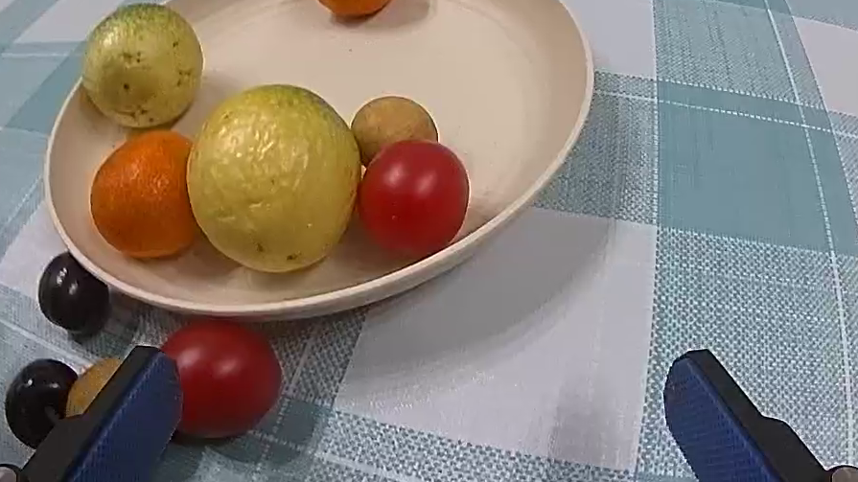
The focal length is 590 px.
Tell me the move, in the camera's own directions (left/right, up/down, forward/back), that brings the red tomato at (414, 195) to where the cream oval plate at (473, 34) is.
right by 2.3 cm, up by 6.8 cm, forward by 9.0 cm
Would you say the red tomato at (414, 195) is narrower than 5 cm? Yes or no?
yes
